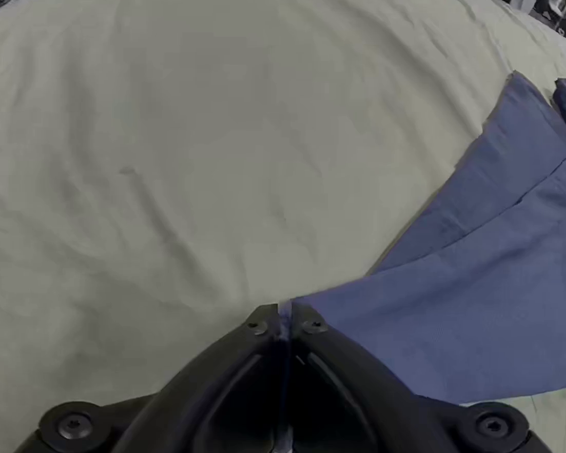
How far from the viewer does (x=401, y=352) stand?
14.7 cm

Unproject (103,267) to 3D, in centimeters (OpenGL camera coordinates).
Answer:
(-9.0, -2.4, -13.1)

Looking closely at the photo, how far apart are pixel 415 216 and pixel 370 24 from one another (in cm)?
23.3

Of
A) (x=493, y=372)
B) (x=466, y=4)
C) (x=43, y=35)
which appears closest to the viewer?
(x=493, y=372)

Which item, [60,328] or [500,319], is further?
[500,319]

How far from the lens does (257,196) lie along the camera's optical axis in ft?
0.53

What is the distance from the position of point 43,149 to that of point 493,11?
82.2 cm

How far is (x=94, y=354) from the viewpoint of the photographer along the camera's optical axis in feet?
0.38

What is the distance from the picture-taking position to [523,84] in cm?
26.1

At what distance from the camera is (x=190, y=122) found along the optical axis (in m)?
0.17

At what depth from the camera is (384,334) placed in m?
0.15

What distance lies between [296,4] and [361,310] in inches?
12.09

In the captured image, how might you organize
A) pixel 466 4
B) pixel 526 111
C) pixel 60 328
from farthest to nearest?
pixel 466 4 > pixel 526 111 > pixel 60 328

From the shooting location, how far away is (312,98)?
0.644 feet

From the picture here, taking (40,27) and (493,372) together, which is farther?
(40,27)

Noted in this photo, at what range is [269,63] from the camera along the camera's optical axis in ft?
0.68

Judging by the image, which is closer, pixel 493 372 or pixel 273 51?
pixel 493 372

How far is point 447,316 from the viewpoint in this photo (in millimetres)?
156

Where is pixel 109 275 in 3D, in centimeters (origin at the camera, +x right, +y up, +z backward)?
(-8.6, -2.7, -13.0)

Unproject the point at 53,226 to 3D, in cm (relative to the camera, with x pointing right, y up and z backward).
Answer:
(-12.7, -0.5, -13.0)

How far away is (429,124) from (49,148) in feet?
0.92

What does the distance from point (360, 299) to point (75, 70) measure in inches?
10.52

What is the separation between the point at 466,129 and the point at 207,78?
0.22m
